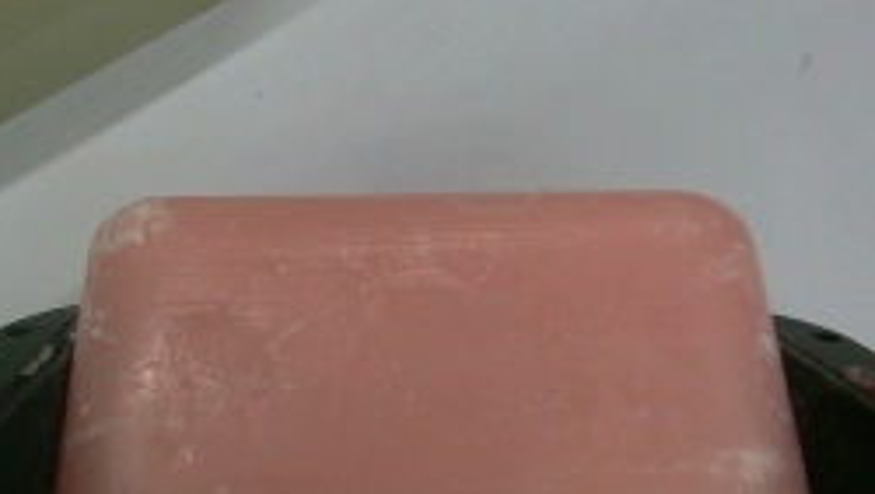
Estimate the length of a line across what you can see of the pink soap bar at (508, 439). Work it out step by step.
True span ≈ 6.8 cm
Endpoints: (68, 439), (792, 439)
Span in the image = 792 - 68 = 724 px
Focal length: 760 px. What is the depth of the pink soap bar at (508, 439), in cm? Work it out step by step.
Distance = focal length · true span / span in the image = 760 · 6.8 / 724 = 7.1 cm
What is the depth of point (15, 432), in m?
0.071
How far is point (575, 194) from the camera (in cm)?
7.9
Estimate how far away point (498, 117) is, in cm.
12.3
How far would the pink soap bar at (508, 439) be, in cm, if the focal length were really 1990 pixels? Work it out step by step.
Distance = focal length · true span / span in the image = 1990 · 6.8 / 724 = 18.7 cm
